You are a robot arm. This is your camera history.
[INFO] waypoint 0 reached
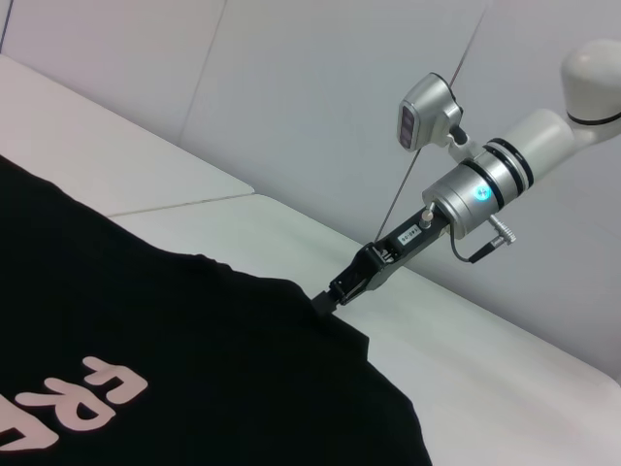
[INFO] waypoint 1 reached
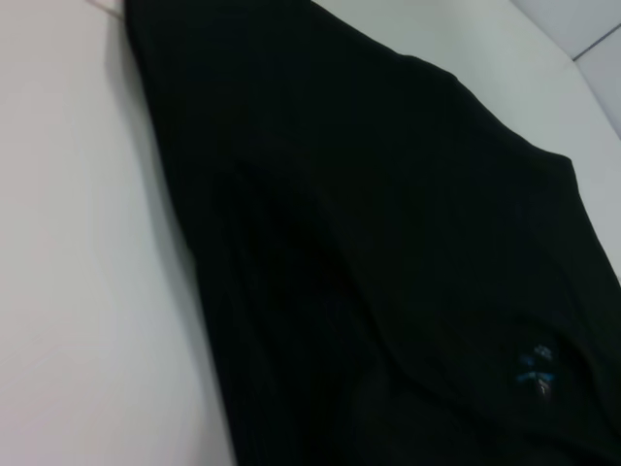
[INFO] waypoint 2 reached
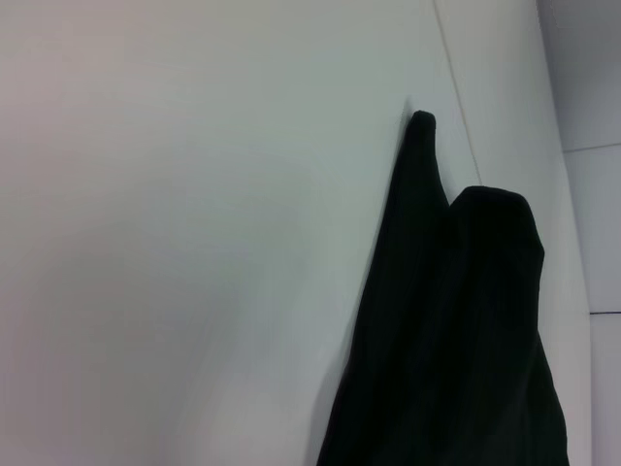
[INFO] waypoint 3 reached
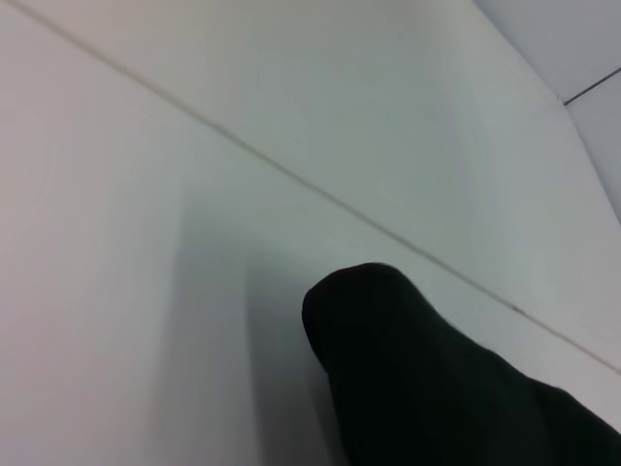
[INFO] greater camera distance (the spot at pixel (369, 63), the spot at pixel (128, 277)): the spot at pixel (369, 63)
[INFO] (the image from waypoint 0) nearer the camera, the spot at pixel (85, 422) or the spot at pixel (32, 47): the spot at pixel (85, 422)
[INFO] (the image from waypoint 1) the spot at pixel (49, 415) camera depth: 0.17 metres
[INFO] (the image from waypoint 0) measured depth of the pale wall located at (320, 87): 0.87 metres
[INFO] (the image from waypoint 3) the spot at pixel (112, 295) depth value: 0.20 metres
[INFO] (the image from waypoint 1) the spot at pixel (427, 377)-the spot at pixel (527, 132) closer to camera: the spot at pixel (427, 377)
